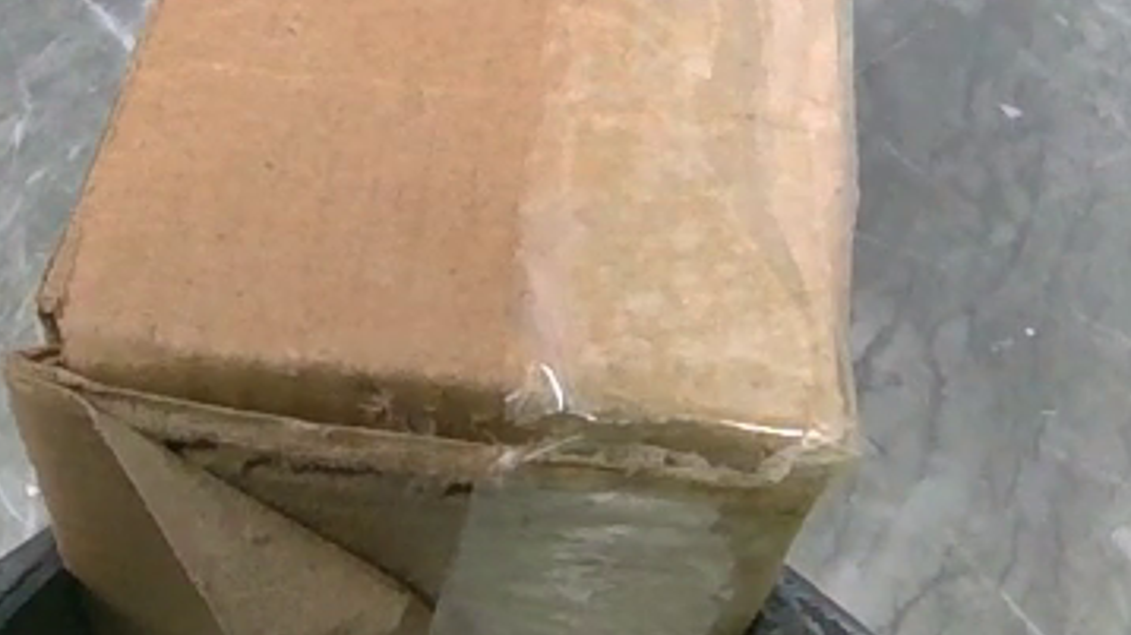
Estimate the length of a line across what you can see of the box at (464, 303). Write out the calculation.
Physical size ≈ 6.0 cm
Edges: (39, 303), (845, 303)
Size in pixels = 845 − 39 = 806 px
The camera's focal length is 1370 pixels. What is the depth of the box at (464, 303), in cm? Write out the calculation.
Depth = focal length × physical size / size in pixels = 1370 × 6.0 / 806 = 10.2 cm
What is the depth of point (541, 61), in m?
0.114
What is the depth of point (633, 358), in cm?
9.9
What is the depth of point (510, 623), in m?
0.121
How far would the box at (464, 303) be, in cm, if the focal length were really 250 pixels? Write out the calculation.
Depth = focal length × physical size / size in pixels = 250 × 6.0 / 806 = 1.9 cm
